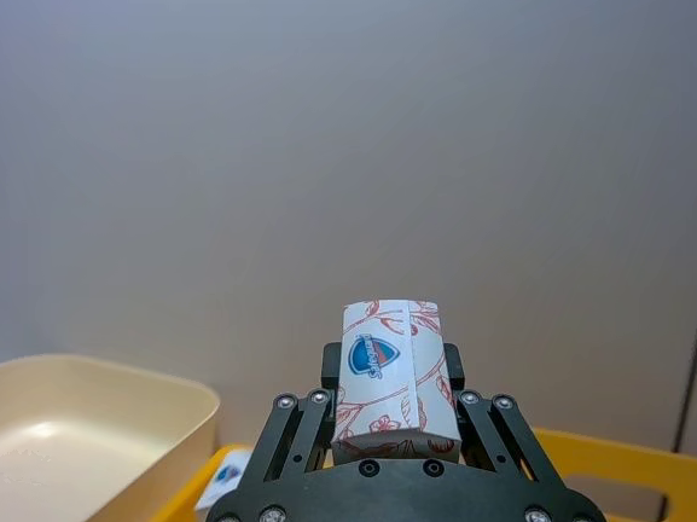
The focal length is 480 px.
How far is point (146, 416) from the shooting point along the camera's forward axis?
49.4 cm

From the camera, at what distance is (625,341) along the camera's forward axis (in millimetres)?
356

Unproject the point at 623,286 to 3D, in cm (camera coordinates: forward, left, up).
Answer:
(35.1, -20.8, -2.0)

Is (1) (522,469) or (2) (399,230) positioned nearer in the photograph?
(1) (522,469)

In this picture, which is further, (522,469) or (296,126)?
(296,126)

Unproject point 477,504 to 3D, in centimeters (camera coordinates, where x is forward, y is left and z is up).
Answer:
(10.8, -3.0, -5.7)

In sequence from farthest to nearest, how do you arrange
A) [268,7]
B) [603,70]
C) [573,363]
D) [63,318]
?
[63,318] > [268,7] > [573,363] > [603,70]

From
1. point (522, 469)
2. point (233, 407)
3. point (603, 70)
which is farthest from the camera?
point (233, 407)

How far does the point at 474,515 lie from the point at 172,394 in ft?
1.435

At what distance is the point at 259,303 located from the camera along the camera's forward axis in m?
0.447

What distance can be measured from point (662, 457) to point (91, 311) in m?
0.546

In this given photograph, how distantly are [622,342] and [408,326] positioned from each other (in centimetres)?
27.8

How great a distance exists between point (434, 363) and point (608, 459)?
0.956ft

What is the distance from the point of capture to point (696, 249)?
1.092 ft

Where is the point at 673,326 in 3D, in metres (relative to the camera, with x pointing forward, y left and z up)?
(0.344, -0.243, -0.049)

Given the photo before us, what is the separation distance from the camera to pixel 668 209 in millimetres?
335

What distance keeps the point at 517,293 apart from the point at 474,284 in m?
0.035

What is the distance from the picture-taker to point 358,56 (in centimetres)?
38.6

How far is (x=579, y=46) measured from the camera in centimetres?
33.8

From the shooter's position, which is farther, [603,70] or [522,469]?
[603,70]

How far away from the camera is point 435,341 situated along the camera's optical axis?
6.14 inches

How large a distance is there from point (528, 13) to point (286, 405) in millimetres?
336

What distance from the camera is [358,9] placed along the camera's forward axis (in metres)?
0.381
